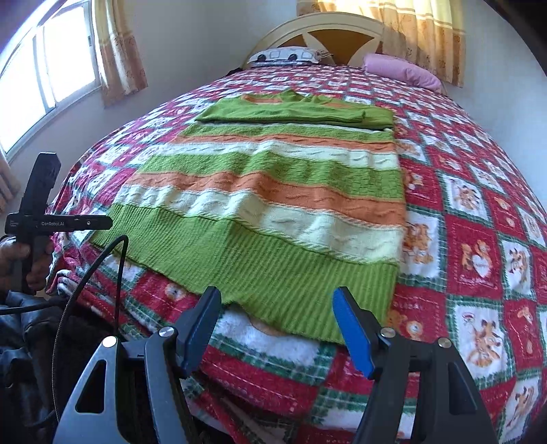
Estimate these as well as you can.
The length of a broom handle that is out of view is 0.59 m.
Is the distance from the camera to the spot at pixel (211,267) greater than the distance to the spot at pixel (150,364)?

yes

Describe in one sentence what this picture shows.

A green, white and orange striped cloth lies spread on a bed with a floral patchwork cover, with black gripper jaws in the foreground and a hand holding a black device at the left.

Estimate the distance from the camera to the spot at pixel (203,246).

18.9cm

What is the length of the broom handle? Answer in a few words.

0.59 m

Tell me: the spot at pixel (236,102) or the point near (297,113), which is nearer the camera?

the point near (297,113)

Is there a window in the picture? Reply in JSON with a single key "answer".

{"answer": "yes"}

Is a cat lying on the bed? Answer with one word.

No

